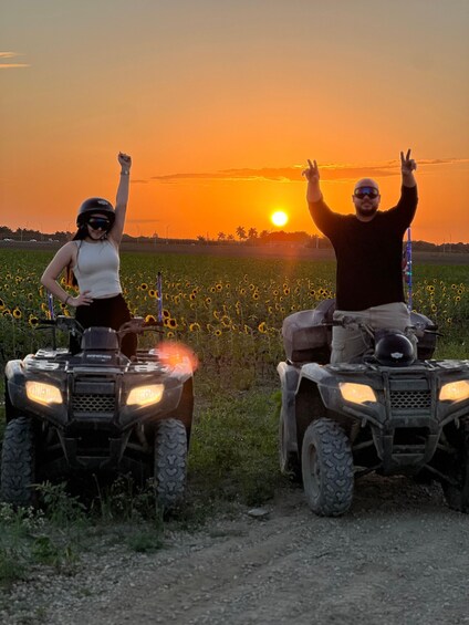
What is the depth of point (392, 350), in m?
6.922
